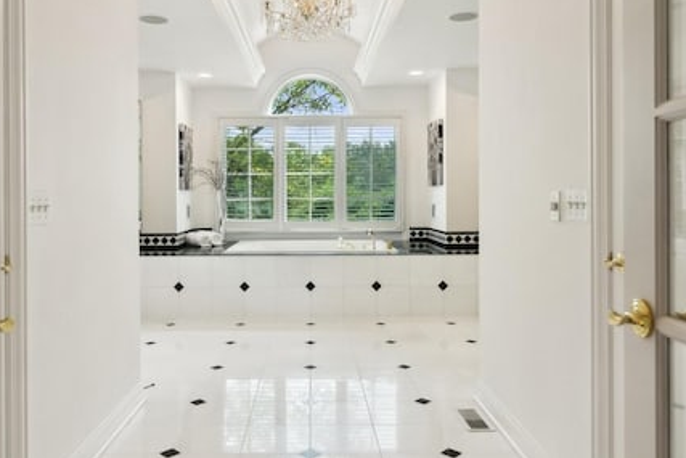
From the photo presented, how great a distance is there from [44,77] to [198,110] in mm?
4916

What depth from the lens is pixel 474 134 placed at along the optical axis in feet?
19.5

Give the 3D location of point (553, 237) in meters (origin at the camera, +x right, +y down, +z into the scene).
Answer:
(0.88, 0.03, 2.28)

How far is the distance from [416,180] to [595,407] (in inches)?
201

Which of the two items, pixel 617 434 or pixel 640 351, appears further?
pixel 617 434

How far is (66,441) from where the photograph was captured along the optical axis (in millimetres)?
2178

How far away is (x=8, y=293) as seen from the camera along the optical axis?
1.79 meters

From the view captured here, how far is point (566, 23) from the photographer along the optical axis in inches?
82.3

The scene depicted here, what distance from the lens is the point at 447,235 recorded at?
5915 mm

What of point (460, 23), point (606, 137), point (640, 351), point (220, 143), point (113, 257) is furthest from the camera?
point (220, 143)

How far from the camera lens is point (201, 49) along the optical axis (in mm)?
4862

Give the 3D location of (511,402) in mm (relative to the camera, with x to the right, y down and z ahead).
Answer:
(845, 872, 2777)

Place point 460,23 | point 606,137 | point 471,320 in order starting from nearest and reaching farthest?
point 606,137
point 460,23
point 471,320

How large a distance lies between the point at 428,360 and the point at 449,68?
3320 mm

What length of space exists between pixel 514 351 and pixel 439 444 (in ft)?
1.96

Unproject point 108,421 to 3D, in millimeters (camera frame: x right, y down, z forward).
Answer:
(-1184, 968, 2610)

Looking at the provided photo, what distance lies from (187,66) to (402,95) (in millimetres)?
2806

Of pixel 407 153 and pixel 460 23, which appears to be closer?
pixel 460 23

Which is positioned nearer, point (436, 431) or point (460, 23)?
point (436, 431)

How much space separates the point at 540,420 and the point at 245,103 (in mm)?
5427

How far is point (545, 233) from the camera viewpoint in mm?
2368

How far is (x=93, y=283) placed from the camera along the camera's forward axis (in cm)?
248

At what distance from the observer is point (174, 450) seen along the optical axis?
257cm
